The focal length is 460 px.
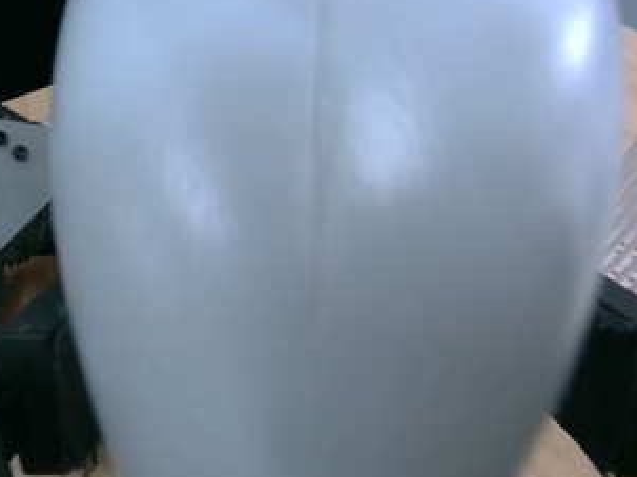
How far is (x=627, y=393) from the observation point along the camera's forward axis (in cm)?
7.1

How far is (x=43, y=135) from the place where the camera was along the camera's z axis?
0.478ft

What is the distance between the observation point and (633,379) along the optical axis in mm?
70

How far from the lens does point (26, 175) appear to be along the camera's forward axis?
5.49 inches

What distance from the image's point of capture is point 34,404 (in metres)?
0.06

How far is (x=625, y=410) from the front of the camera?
0.07 meters

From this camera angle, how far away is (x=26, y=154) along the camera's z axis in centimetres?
14.0
